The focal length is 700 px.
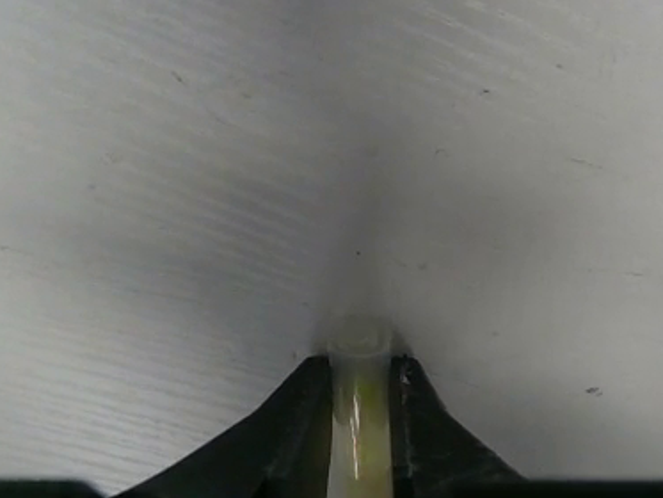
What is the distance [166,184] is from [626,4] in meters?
0.082

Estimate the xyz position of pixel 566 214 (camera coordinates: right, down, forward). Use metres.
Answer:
(0.043, -0.006, 0.126)

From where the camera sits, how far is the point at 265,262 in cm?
13.7

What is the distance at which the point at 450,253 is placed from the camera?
13.3 centimetres

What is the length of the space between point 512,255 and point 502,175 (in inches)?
0.71

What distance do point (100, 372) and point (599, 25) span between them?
0.123 m

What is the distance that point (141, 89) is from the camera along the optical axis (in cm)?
11.8

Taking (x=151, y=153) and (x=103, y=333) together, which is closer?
(x=151, y=153)

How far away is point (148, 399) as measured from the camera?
162 mm

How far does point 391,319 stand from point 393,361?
0.033 feet

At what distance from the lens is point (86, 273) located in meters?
0.141

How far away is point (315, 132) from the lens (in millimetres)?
120

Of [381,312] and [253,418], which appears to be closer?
[253,418]

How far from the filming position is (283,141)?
122mm

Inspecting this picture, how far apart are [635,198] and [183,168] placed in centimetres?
8.1

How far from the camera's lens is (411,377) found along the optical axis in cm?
13.6

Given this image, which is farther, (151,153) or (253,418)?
(151,153)

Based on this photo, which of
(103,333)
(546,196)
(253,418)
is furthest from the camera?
(103,333)

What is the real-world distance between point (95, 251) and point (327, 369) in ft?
0.172

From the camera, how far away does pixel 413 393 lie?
127 mm

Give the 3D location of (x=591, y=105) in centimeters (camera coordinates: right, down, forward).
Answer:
(4.3, -2.4, 11.4)

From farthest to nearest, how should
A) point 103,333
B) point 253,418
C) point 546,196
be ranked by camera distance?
point 103,333, point 546,196, point 253,418

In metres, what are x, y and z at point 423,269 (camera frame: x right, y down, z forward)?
(0.018, 0.004, 0.136)
